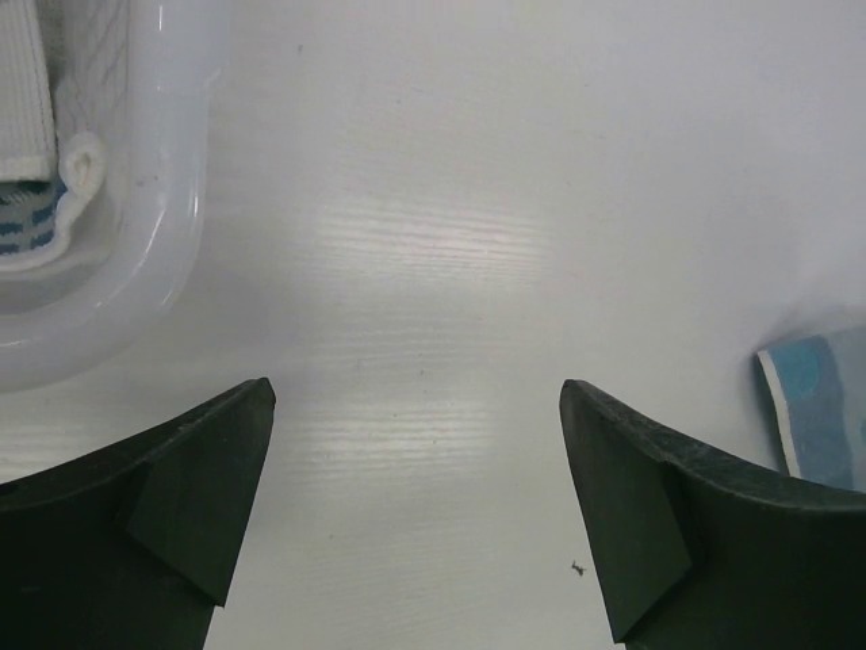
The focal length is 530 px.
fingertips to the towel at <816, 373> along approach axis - 12 cm.
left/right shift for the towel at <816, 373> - 26 cm to the right.
